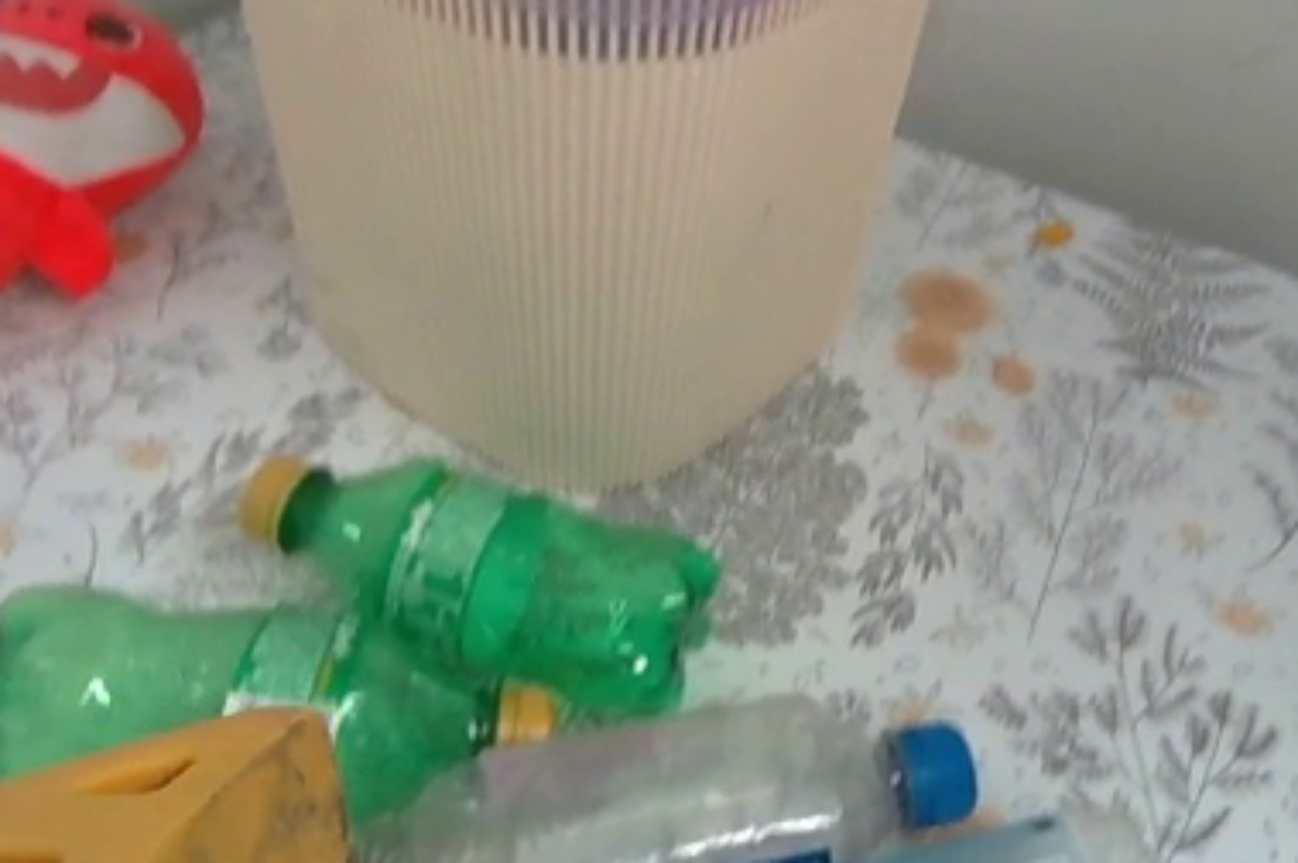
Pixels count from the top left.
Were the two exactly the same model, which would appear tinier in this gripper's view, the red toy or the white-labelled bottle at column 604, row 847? The red toy.
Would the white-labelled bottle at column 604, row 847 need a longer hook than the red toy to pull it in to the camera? No.
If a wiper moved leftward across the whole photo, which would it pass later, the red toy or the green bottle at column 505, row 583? The red toy.
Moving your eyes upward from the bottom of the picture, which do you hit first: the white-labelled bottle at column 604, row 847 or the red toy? The white-labelled bottle.
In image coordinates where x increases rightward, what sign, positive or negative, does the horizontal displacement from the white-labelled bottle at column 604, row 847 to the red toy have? Negative.
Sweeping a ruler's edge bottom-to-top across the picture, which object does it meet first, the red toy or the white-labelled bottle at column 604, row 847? The white-labelled bottle.
